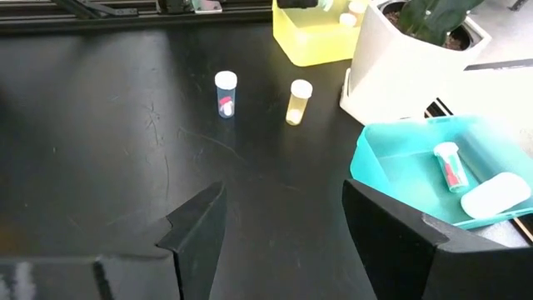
> If the gripper swept sideways toward the bottle located at (449,165), which of its sides, left or right, would the gripper reach last, as seen from the camera?
a. left b. right
b.
> For someone behind the camera facing the same way, is the bottle located at (449,165) on their right-hand side?
a. no b. yes
b.
